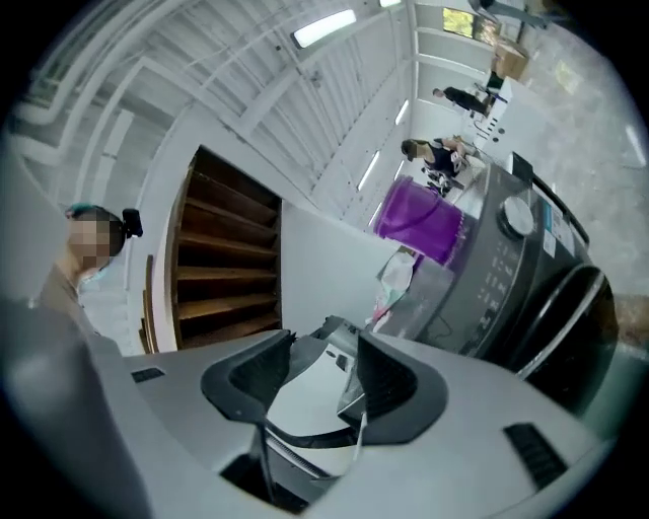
Range to the surface at (314, 237)? Give it in cm. Reply in plain English.

I'd estimate 186 cm.

How far is the surface at (343, 188) from where the picture was taken? Give it in cm. Reply in plain English.

About 332 cm.

what depth is the surface at (278, 167) at
Give it in cm. Reply in plain English.

The depth is 152 cm.

Can you tell how far the surface at (338, 129) is from the camera? Give it in cm. Reply in plain English.

219 cm or so.

Need the closer of the surface at (429, 338) and the surface at (222, 235) to the camera. Reply in plain English.

The surface at (429, 338).

What is the true 3D distance from the surface at (278, 167) to the surface at (343, 188)? Give it in cm. Reply in plain English.

Roughly 212 cm in a straight line.

Is the surface at (399, 178) less than 50 cm from the camera?

Yes

